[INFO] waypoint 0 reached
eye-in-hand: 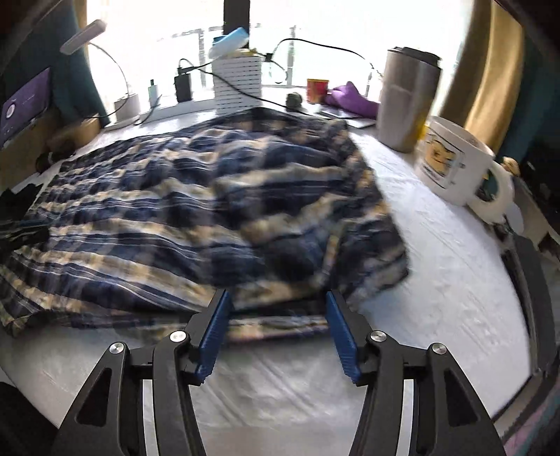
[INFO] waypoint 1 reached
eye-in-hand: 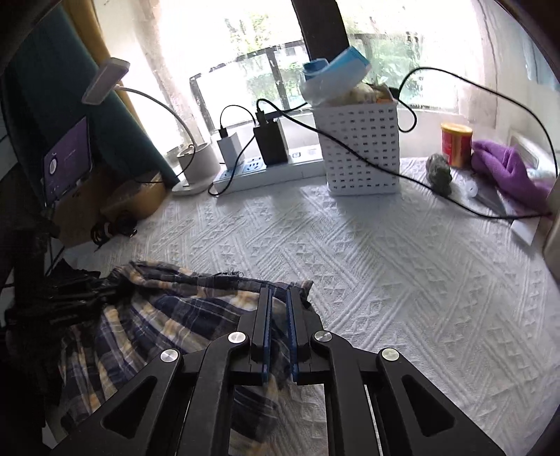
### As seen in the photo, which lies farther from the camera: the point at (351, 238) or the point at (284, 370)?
point at (351, 238)

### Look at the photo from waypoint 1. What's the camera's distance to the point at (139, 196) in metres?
0.341

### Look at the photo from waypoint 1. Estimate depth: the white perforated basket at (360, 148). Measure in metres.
0.203

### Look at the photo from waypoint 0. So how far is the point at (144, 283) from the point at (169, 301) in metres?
0.021

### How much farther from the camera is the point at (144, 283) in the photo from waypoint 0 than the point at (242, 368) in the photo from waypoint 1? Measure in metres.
0.042

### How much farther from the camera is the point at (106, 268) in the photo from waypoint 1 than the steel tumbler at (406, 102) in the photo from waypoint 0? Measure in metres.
0.084

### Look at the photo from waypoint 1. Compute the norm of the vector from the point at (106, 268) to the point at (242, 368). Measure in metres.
0.368

